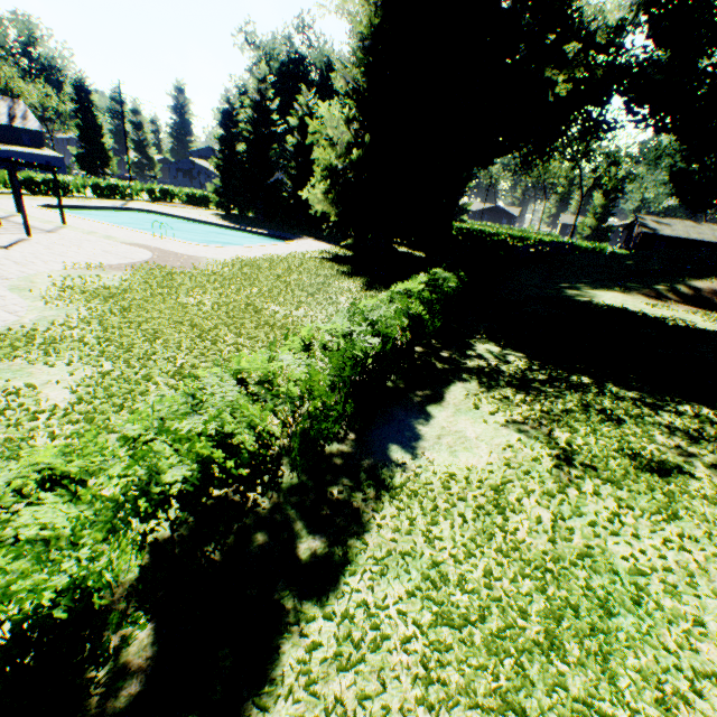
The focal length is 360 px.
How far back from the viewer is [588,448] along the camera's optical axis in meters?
6.05

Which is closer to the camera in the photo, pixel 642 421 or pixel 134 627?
pixel 134 627

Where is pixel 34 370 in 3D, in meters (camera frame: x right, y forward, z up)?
(-6.34, 7.01, -0.23)

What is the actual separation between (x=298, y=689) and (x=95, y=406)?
5444mm

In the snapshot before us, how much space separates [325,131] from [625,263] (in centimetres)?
2536

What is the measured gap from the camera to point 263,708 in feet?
9.00

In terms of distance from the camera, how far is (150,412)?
135 inches

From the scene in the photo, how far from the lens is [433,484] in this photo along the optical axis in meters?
5.25

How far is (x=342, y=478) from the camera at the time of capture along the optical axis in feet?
17.2

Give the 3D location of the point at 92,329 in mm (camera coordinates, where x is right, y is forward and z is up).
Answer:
(-6599, 8891, 708)

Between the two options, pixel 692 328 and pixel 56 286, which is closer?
pixel 56 286

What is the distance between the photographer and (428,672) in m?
3.02

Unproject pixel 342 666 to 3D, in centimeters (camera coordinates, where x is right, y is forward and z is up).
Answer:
(-14, 302, -259)

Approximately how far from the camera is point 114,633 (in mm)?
2961

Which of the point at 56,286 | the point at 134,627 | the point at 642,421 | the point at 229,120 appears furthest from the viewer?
the point at 229,120

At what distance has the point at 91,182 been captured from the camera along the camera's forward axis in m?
38.2

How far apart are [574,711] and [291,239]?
30.3m

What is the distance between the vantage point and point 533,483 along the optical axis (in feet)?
17.5

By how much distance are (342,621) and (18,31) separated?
12496 centimetres

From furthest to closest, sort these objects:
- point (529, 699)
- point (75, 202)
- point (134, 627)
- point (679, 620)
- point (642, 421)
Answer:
point (75, 202) → point (642, 421) → point (679, 620) → point (134, 627) → point (529, 699)

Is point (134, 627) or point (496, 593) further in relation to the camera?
point (496, 593)

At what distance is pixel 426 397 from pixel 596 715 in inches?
213

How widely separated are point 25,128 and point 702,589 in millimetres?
90035
